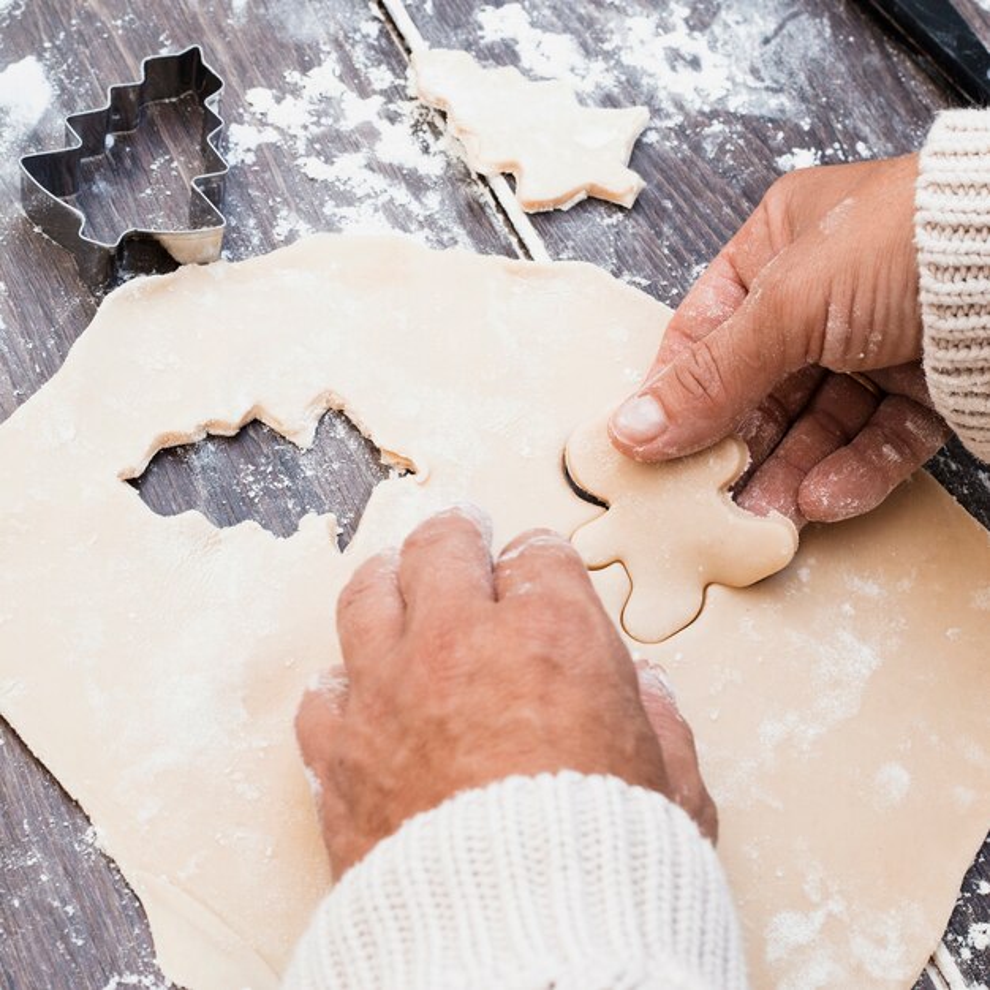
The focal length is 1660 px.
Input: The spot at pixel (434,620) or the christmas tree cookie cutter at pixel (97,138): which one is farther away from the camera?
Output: The christmas tree cookie cutter at pixel (97,138).
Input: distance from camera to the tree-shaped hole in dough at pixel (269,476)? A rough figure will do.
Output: 475 millimetres.
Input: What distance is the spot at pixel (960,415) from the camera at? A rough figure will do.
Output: 442 millimetres.
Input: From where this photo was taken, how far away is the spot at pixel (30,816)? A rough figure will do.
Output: 433 millimetres.
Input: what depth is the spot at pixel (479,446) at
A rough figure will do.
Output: 467 millimetres.
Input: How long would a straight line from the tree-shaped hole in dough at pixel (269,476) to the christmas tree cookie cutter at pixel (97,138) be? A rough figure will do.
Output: 127 millimetres.
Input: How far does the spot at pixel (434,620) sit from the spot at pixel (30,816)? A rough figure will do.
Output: 127 millimetres.
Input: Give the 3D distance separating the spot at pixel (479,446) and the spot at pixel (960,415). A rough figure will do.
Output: 131 millimetres.
